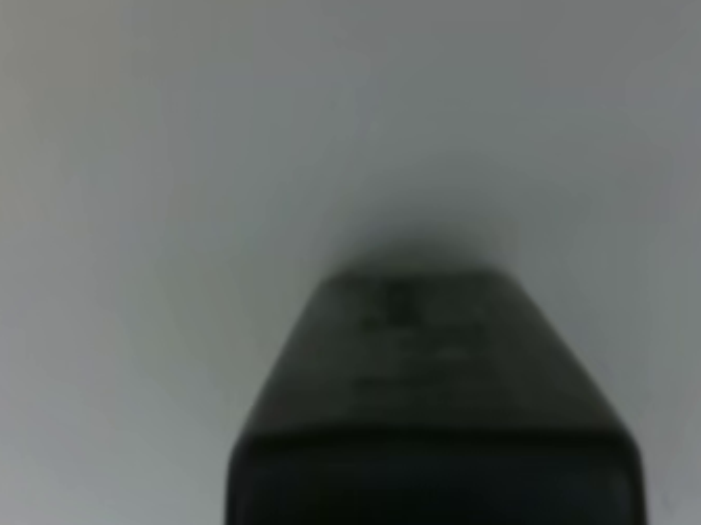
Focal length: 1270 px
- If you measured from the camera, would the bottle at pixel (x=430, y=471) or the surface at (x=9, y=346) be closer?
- the bottle at pixel (x=430, y=471)
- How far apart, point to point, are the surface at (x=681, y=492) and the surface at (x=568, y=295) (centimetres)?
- approximately 3.9 cm
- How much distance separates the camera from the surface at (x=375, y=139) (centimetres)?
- approximately 20.5 cm
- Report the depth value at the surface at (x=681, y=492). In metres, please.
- approximately 0.210 m
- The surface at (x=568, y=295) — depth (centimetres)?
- approximately 20.7 cm
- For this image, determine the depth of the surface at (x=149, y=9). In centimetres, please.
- approximately 20.3 cm
